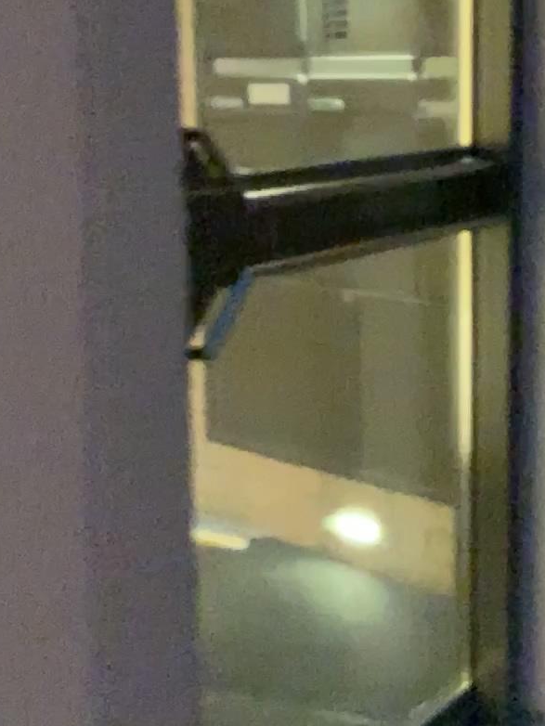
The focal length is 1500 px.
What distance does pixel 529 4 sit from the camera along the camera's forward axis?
8.77ft

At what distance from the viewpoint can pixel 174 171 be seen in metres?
1.65

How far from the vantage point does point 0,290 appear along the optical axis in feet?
4.40

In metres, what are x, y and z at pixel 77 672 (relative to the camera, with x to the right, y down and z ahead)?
(-0.19, 0.30, 1.49)

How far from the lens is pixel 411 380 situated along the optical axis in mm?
2988

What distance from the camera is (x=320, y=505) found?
405cm

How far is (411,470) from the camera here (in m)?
3.04

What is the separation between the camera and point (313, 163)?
2370 mm

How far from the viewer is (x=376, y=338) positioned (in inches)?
119

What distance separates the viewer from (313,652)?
134 inches
